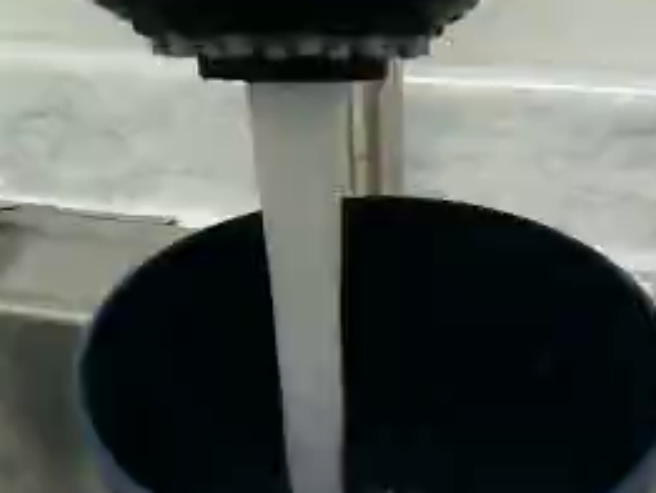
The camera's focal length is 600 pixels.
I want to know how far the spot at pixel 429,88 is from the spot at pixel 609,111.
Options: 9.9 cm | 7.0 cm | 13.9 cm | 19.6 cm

9.9 cm

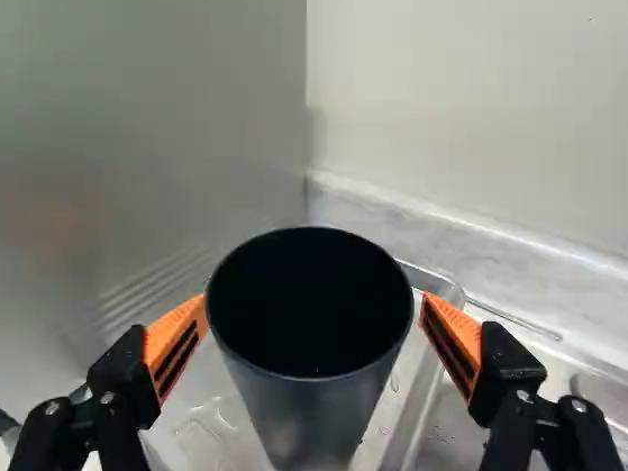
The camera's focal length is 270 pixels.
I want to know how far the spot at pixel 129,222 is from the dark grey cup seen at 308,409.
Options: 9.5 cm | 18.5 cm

18.5 cm

